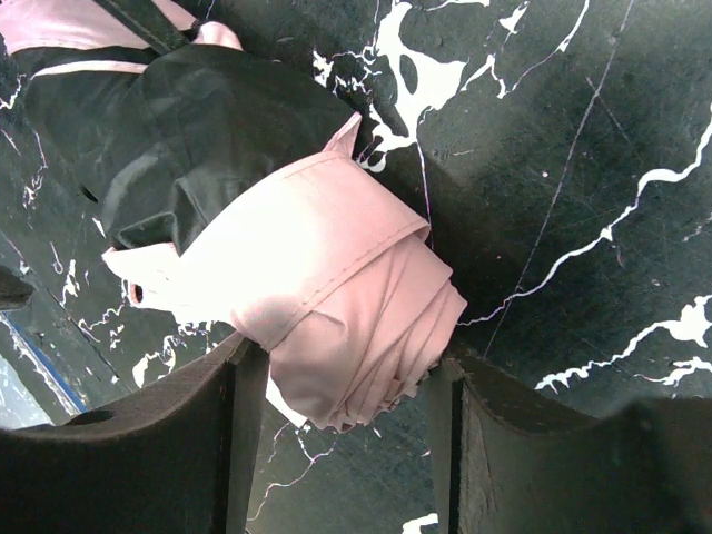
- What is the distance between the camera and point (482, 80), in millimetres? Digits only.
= 118
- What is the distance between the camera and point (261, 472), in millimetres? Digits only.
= 235
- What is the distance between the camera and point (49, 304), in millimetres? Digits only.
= 300
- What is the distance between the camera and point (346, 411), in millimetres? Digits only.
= 113
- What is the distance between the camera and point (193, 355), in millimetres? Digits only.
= 231
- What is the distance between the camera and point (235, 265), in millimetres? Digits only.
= 109
